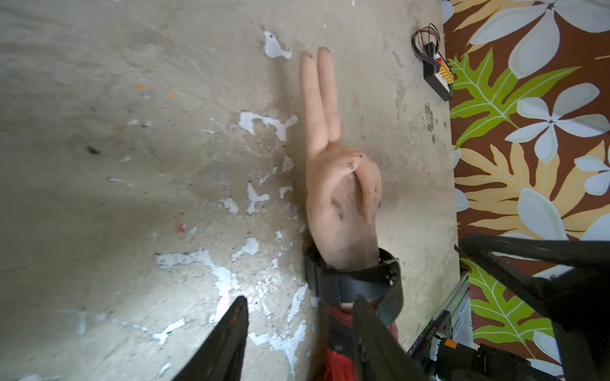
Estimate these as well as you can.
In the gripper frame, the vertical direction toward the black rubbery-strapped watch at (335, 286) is down.
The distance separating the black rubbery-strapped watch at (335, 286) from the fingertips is 0.073 m.
